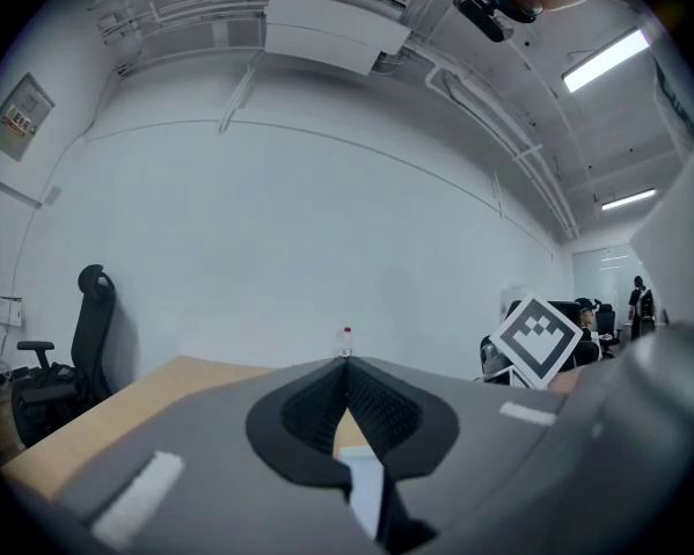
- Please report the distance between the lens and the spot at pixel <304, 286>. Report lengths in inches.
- The spot at pixel <304, 286> sits about 33.4 in away.
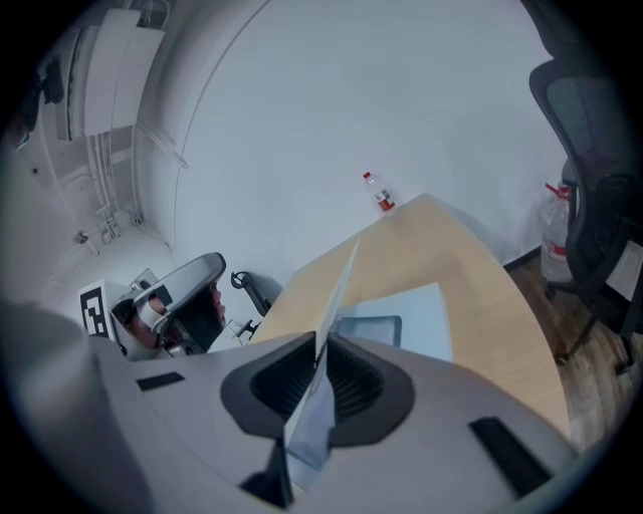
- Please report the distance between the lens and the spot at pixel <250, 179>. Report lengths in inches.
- The spot at pixel <250, 179> sits about 32.2 in away.
